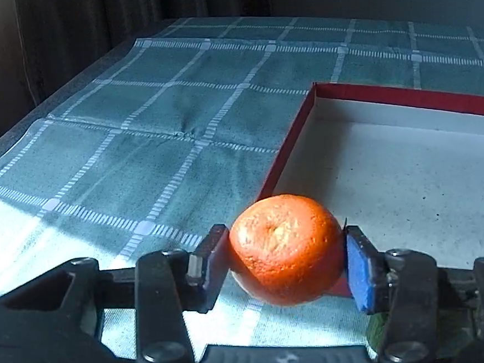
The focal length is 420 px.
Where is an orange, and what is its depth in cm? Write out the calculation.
Pixel: (286, 242)
Endpoints: (233, 252), (343, 246)
Size in the image = √((343 - 233)² + (252 - 246)²) = 110 px
True size ≈ 3.4 cm
Depth = focal length · true size / size in the image = 420 · 3.4 / 110 = 13.0 cm
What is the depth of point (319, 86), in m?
0.354
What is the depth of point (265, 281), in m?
0.119
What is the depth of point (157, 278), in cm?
8.6
